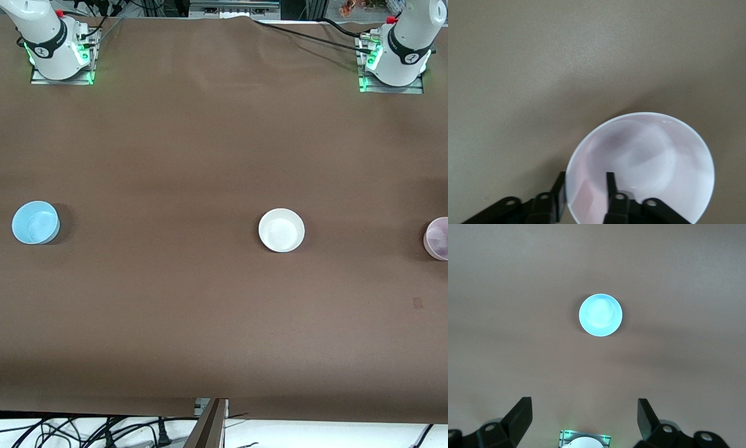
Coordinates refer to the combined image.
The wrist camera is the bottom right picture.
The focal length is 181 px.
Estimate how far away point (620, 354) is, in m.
0.583
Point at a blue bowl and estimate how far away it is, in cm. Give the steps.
Location: (600, 315)
Endpoints: (585, 299), (615, 330)
Size in the image = √((615 − 585)² + (330 − 299)²) = 43 px
True size ≈ 12.1 cm
Distance = focal length × true size / size in the image = 181 × 12.1 / 43 = 50.9 cm
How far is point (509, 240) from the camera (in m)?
0.478
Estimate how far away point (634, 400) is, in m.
0.638
